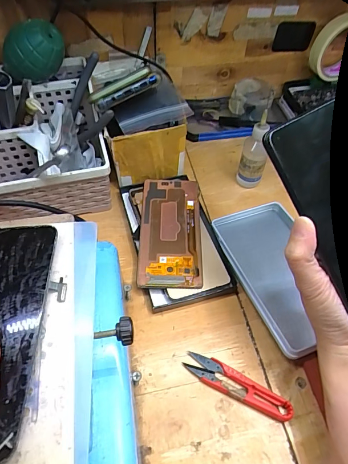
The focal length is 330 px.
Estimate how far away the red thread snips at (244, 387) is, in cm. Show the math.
Opposite edges: (183, 362), (290, 420)
True size ≈ 11.2 cm
Size in pixels = √((290 - 183)² + (420 - 362)²) = 122 px
Depth = focal length × true size / size in pixels = 330 × 11.2 / 122 = 30.3 cm
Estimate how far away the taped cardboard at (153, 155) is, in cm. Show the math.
Opposite edges: (113, 163), (185, 149)
True size ≈ 9.4 cm
Size in pixels = √((185 - 113)² + (163 - 149)²) = 73 px
Depth = focal length × true size / size in pixels = 330 × 9.4 / 73 = 42.5 cm
